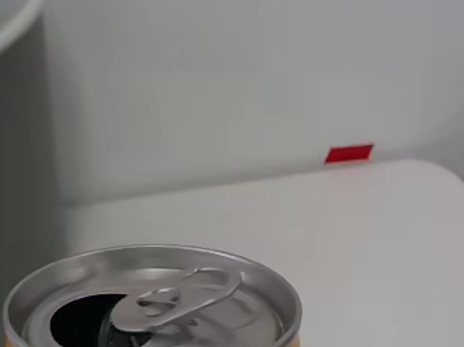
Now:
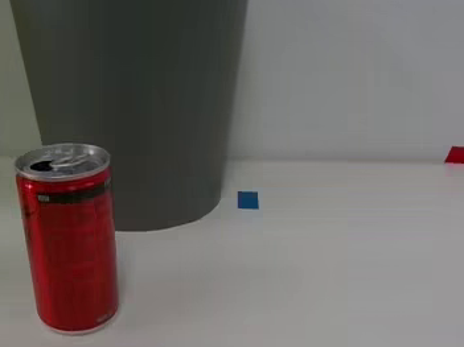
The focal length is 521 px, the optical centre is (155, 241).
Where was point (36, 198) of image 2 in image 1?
out of view
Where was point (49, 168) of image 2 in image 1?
out of view
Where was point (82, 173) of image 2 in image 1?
out of view
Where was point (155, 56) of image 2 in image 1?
out of view
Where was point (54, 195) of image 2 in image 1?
out of view
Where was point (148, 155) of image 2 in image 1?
out of view
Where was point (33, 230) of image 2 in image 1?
out of view
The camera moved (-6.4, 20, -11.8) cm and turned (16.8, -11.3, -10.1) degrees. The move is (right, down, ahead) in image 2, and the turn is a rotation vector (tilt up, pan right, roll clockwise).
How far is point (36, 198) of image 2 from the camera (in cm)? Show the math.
Same point in image 1: out of view, so can't triangulate
Estimated depth ~ 27.3 cm
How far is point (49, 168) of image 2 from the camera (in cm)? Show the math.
Same point in image 1: out of view, so can't triangulate
Estimated depth ~ 28.3 cm
